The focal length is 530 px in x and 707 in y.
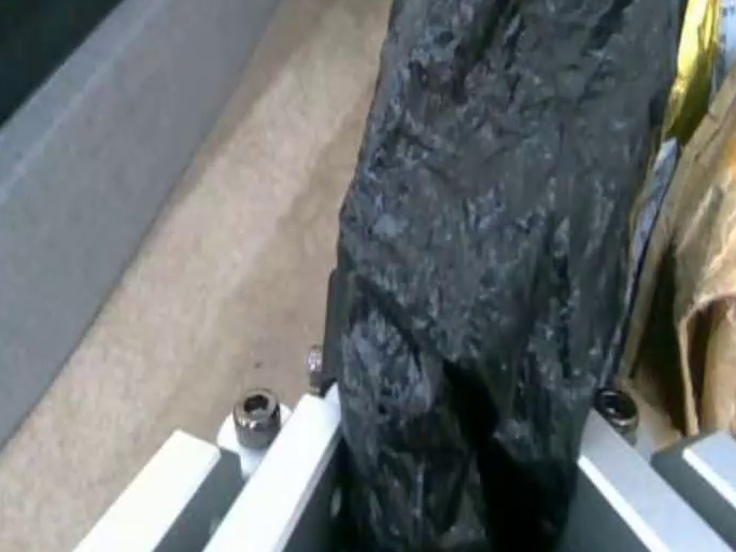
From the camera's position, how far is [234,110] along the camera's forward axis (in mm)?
714

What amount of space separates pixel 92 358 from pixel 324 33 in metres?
0.458

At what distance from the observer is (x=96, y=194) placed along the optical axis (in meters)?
0.539

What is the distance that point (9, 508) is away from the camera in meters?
0.505

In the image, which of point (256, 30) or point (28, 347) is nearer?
point (28, 347)

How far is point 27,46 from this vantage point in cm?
45.1

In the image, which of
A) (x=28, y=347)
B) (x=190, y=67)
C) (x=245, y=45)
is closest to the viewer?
(x=28, y=347)

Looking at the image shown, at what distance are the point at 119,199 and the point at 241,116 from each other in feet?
0.645

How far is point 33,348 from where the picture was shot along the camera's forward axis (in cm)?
52.3

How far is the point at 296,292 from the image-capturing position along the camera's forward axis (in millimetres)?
586

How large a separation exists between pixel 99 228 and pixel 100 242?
13mm

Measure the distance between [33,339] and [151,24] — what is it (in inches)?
10.74

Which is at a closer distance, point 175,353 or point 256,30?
point 175,353

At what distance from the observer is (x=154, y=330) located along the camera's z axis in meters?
0.577

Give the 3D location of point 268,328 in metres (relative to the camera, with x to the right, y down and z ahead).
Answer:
(-0.108, 0.042, 0.568)

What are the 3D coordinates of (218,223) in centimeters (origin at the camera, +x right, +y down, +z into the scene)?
(-18.2, -4.8, 63.3)

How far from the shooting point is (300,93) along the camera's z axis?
0.718 meters
